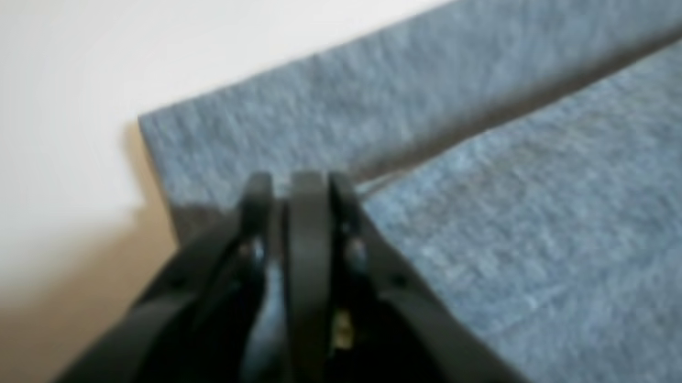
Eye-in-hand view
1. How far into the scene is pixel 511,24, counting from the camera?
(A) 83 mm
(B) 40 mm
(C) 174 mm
C
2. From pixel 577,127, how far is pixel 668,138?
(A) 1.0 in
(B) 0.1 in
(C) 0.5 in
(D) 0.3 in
A
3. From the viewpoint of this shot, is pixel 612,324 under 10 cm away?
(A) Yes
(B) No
B
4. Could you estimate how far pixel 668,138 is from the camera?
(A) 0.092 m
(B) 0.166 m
B
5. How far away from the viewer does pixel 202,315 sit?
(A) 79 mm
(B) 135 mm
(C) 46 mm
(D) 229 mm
A
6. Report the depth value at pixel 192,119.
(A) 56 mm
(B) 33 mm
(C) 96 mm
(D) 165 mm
D
